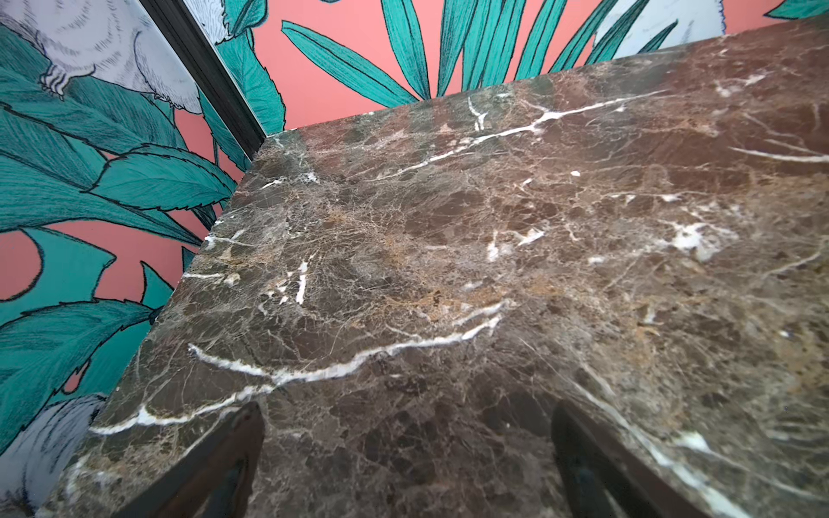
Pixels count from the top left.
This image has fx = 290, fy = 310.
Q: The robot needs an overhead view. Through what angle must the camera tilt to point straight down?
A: 40°
